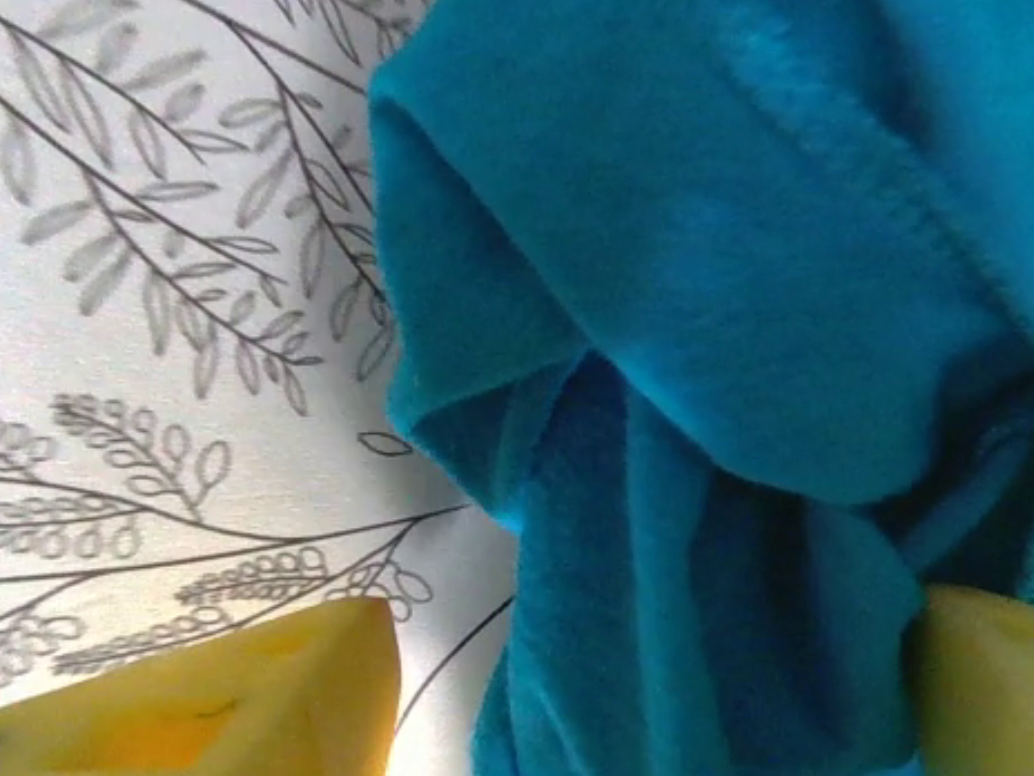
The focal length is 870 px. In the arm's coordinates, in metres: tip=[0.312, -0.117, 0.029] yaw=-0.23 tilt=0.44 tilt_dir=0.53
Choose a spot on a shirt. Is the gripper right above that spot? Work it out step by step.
Shirt: pixel (850, 117)
Spot straight below the gripper: (650, 635)
Offset right in the picture ≈ 0.014 m
Offset up in the picture ≈ 0.054 m
Picture right, in the arm's axes = (cos(yaw), sin(yaw)) = (cos(-0.23), sin(-0.23)) = (0.974, -0.228)
Picture up, in the arm's axes = (-sin(yaw), cos(yaw)) = (0.228, 0.974)
Move = offset right × picture right + offset up × picture up = 0.014 × (0.974, -0.228) + 0.054 × (0.228, 0.974) = (0.026, 0.049) m
Goal = tip + move = (0.312, -0.117) + (0.026, 0.049) = (0.338, -0.068) m
Length of the move = √(0.026² + 0.049²) = 0.055 m
Lined up (within 0.02 m)? 0.055 ≥ 0.02, so no
